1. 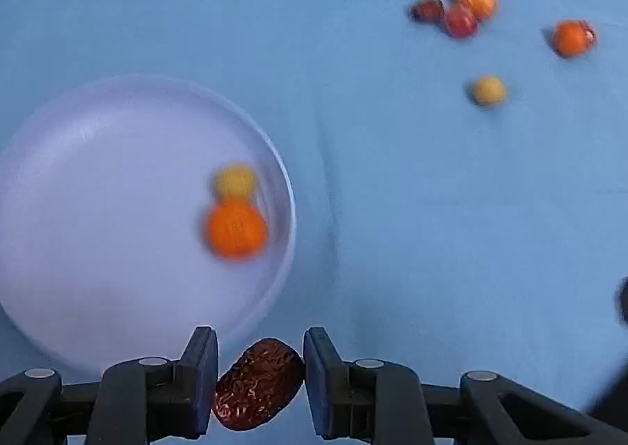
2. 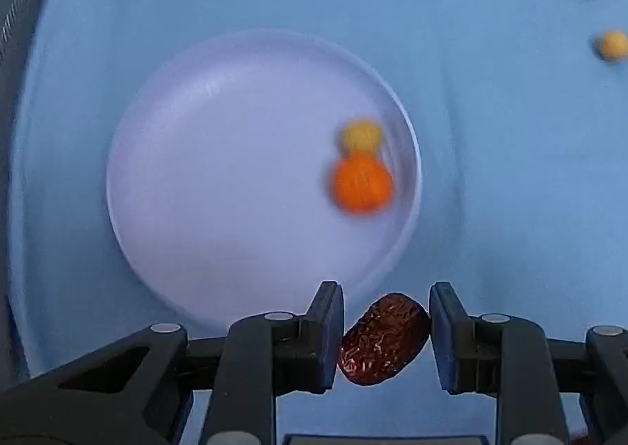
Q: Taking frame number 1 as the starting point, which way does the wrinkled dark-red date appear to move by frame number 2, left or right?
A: Right
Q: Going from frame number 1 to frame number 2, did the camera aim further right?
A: No
